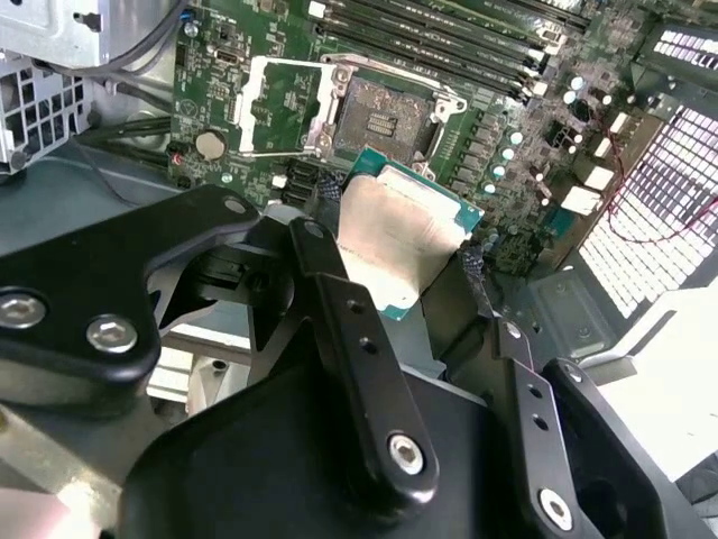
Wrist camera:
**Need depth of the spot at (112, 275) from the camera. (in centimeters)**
Looks like 7.0 centimeters.

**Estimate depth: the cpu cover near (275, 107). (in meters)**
Roughly 0.307 meters from the viewpoint.

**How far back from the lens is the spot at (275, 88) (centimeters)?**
Maybe 29.9 centimeters.

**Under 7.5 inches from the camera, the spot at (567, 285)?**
No.

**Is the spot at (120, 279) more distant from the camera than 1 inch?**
Yes.

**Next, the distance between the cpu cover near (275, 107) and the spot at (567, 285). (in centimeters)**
They're about 23.7 centimeters apart.

